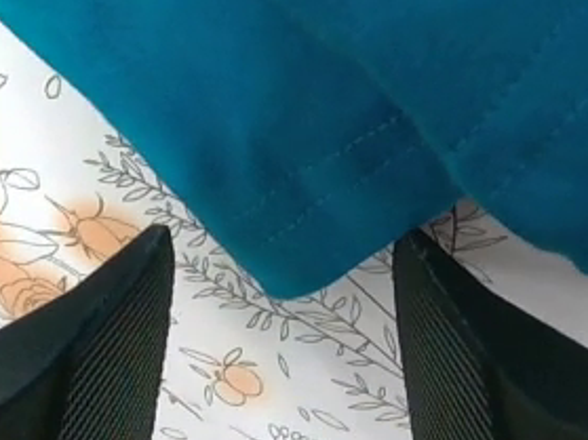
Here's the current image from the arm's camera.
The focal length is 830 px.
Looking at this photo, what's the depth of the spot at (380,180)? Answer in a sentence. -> From the lens, the spot at (380,180) is about 13.4 centimetres away.
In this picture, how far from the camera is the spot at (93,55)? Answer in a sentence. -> In this image, the depth of the spot at (93,55) is roughly 13.9 centimetres.
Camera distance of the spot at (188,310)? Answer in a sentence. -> The distance from the camera to the spot at (188,310) is 18.9 centimetres.
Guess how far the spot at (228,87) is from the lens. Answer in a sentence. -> The estimated depth of the spot at (228,87) from the camera is 13.4 centimetres.
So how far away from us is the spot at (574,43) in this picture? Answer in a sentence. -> The spot at (574,43) has a depth from the camera of 9.6 centimetres.
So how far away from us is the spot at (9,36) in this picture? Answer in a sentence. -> The photo places the spot at (9,36) at a depth of 15.6 centimetres.
